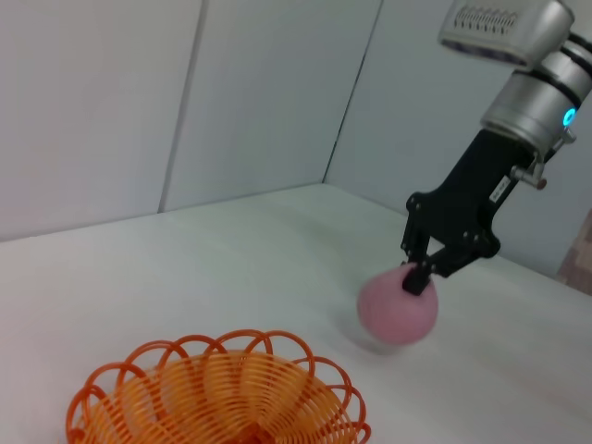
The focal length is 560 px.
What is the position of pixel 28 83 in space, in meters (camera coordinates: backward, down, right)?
(-0.427, -0.106, -0.196)

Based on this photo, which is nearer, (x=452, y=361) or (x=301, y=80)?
(x=452, y=361)

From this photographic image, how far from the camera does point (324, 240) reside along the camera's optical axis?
69.6 centimetres

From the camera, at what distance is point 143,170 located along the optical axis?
56.9 centimetres

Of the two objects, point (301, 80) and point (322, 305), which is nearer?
point (322, 305)

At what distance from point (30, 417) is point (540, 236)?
2.390 feet

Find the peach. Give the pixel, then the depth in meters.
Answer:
(392, 310), 0.449 meters

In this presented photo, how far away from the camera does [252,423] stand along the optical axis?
340 millimetres

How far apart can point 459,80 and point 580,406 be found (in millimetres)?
503

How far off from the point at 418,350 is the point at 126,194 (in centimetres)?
31.8

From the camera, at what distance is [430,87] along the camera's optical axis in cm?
85.3

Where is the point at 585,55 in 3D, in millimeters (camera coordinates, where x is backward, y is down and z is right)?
(-396, -118, 205)

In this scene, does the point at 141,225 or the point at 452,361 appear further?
the point at 141,225

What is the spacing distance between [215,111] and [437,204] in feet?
0.96

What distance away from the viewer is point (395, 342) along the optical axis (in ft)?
1.50

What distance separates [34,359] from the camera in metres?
0.35

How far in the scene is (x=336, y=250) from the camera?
67.3 centimetres

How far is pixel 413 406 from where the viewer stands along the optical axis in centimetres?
42.1
